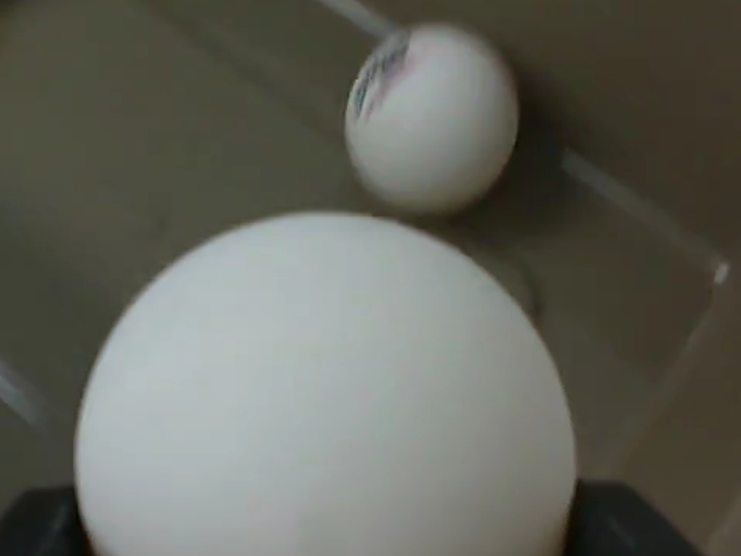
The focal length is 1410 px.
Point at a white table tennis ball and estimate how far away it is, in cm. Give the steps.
Pixel: (327, 435)
Edges: (94, 546), (561, 390)
Span in the image = √((561 - 94)² + (546 - 390)²) = 492 px
Real span ≈ 3.6 cm
Distance = focal length · real span / span in the image = 1410 · 3.6 / 492 = 10.3 cm
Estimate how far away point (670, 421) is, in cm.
31.0
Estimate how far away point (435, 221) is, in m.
0.340
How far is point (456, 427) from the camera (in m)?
0.098
